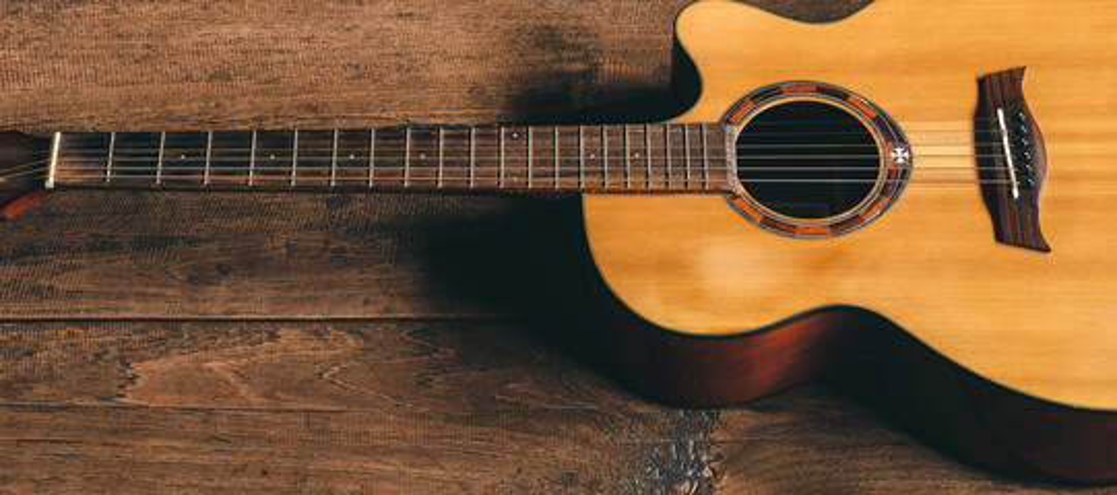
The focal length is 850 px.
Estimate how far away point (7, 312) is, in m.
0.691
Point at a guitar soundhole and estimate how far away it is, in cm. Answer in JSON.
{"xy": [816, 159], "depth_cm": 62.5}
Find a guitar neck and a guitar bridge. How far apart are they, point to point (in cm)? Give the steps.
Guitar neck: pixel (401, 161), depth ≈ 59.4 cm
Guitar bridge: pixel (1010, 159), depth ≈ 59.2 cm
Difference across the image ≈ 42.5 cm
Depth difference = 59.4 - 59.2 = 0.2 cm
Total distance = sqrt(difference across the image^2 + depth difference^2) = sqrt(42.5^2 + 0.2^2) = 42.5 cm
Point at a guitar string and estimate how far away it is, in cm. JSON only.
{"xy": [663, 182], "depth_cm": 59.4}
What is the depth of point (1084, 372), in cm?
55.7
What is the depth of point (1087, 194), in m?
0.587
